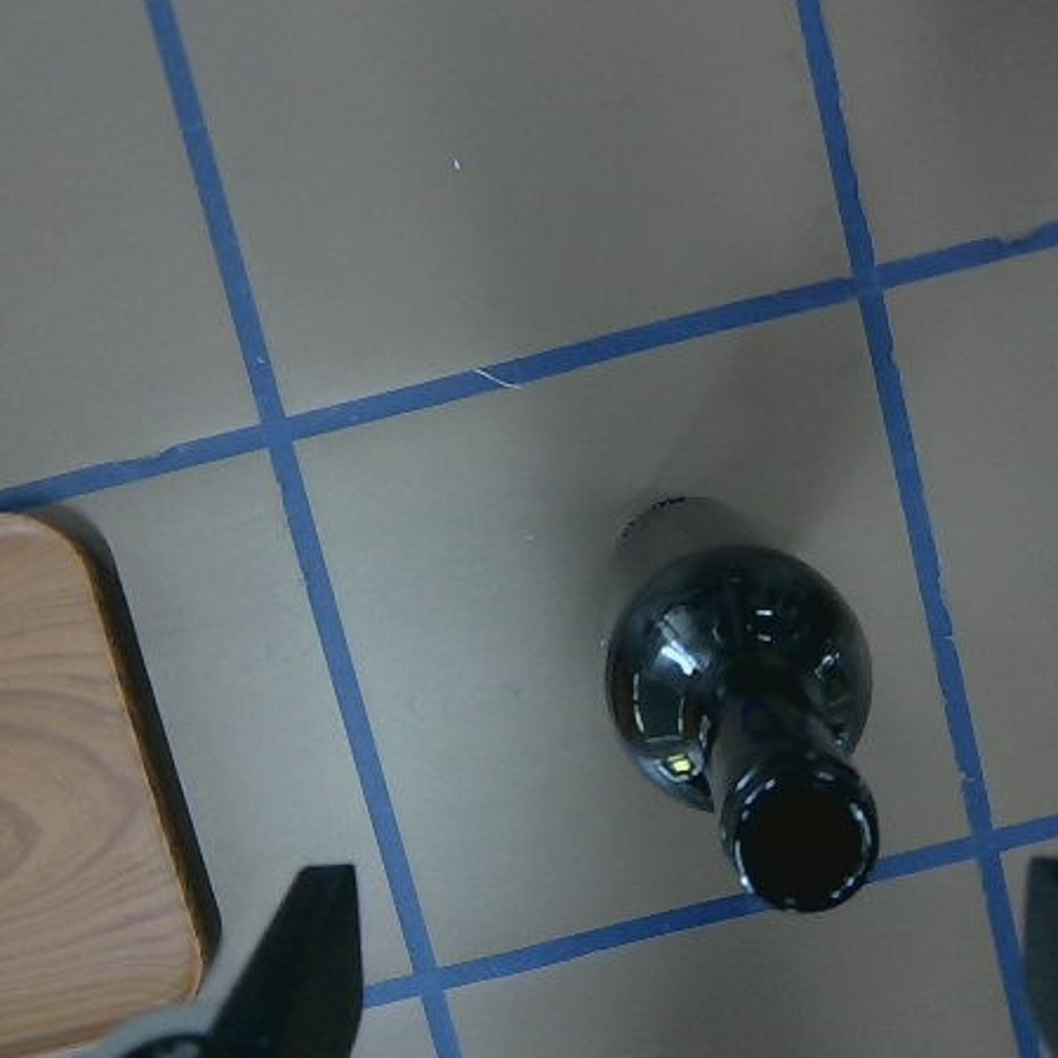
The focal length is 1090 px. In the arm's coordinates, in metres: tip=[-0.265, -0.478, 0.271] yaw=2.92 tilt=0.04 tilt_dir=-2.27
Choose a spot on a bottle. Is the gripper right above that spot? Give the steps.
Bottle: pixel (738, 668)
Going straight down, the gripper lands at: (643, 680)
Gap right in the image ≈ 0.022 m
Gap up in the image ≈ 0.005 m
Image right, in the arm's axes = (cos(yaw), sin(yaw)) = (cos(2.92), sin(2.92)) = (-0.976, 0.220)
Image up, in the arm's axes = (-sin(yaw), cos(yaw)) = (-0.220, -0.976)
Move = gap right * image right + gap up * image up = 0.022 * (-0.976, 0.220) + 0.005 * (-0.220, -0.976) = (-0.023, 0.000) m
Target = tip + move = (-0.265, -0.478) + (-0.023, 0.000) = (-0.288, -0.478) m
Distance to move = sqrt((-0.023)^2 + 0.000^2) = 0.023 m
Lined up (within 0.02 m)? 0.023 >= 0.02, so no
